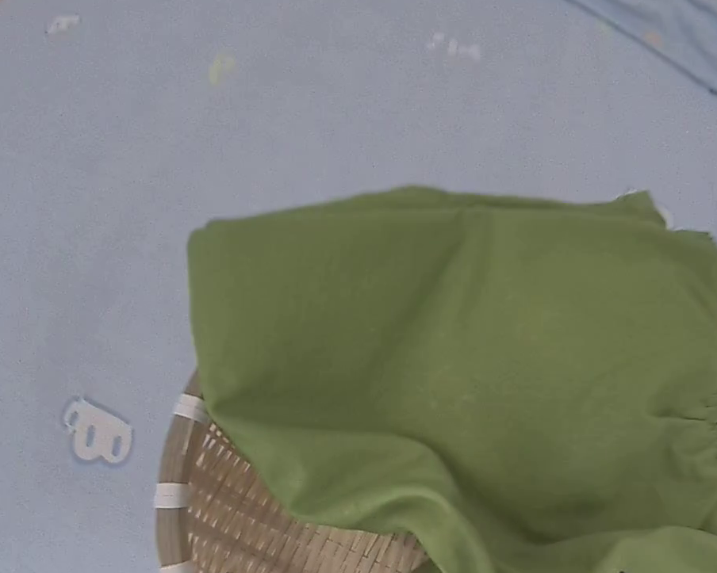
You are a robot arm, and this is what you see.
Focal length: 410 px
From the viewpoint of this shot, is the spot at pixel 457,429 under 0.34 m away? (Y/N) Y.
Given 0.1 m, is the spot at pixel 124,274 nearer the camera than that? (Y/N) N.
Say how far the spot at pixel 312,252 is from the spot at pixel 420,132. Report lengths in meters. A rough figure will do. About 0.21 m.
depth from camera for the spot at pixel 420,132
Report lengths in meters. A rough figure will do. About 0.31 m.
